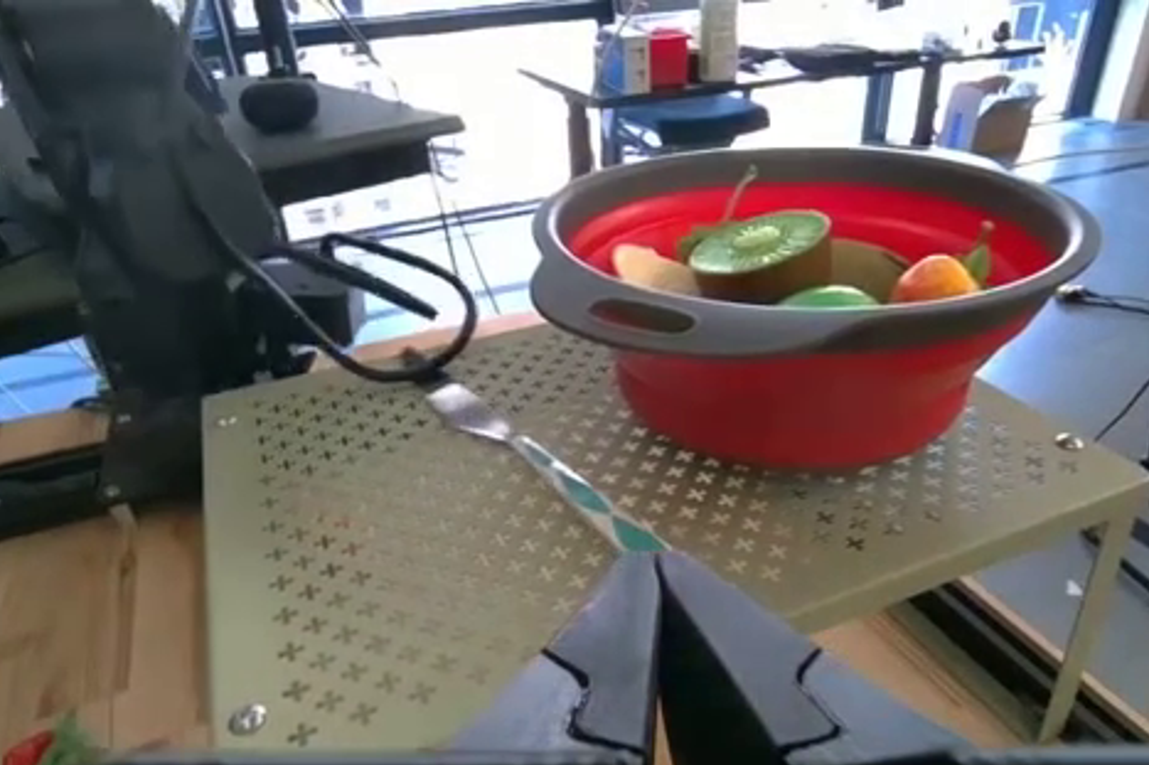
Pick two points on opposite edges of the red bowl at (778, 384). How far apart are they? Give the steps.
Real size ≈ 14.5 cm
Opposite edges: (542, 309), (1034, 309)
Apparent size = 1034 − 542 = 492 px
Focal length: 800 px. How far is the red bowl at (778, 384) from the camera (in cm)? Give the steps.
Distance from the camera = focal length × real size / apparent size = 800 × 14.5 / 492 = 23.6 cm
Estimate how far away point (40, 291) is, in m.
0.735
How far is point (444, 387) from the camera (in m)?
0.356
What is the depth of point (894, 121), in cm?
357.1
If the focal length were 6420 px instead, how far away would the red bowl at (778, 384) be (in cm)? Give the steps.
Distance from the camera = focal length × real size / apparent size = 6420 × 14.5 / 492 = 189.2 cm
